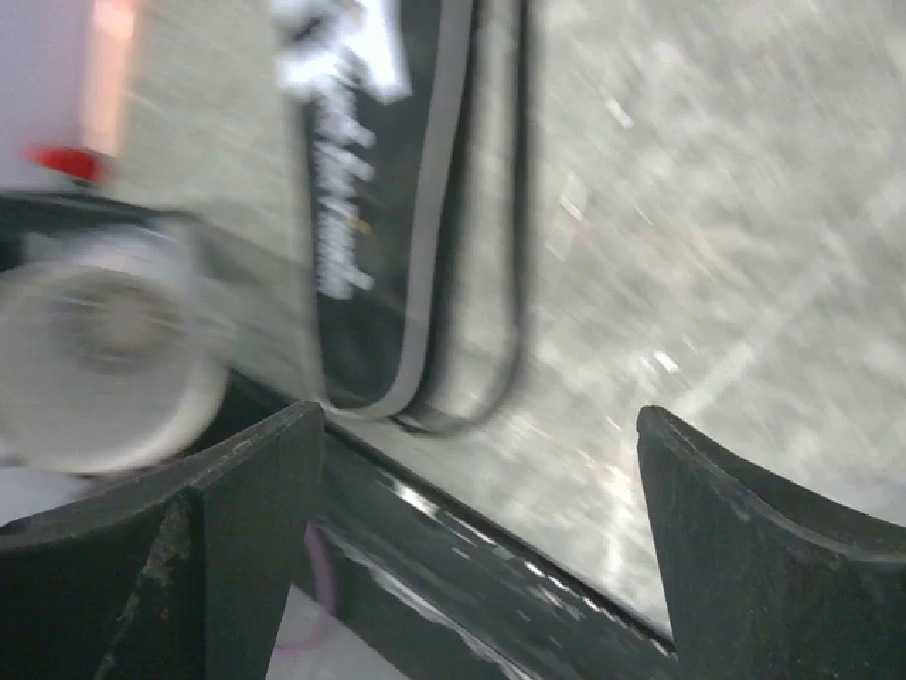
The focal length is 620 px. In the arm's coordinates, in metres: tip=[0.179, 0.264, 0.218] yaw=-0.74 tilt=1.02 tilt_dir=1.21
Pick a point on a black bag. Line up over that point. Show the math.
Black bag: at (378, 57)
Going straight down, the gripper lands at: (694, 388)
Offset right in the picture ≈ -0.203 m
Offset up in the picture ≈ 0.224 m
Picture right, in the arm's axes = (cos(yaw), sin(yaw)) = (cos(-0.74), sin(-0.74)) = (0.738, -0.674)
Picture up, in the arm's axes = (-sin(yaw), cos(yaw)) = (0.674, 0.738)
Move = offset right * picture right + offset up * picture up = -0.203 * (0.738, -0.674) + 0.224 * (0.674, 0.738) = (0.001, 0.302) m
Target = tip + move = (0.179, 0.264) + (0.001, 0.302) = (0.180, 0.566) m
Distance to move = sqrt(0.001^2 + 0.302^2) = 0.302 m
Lined up already (within 0.02 m)? 0.302 >= 0.02, so no
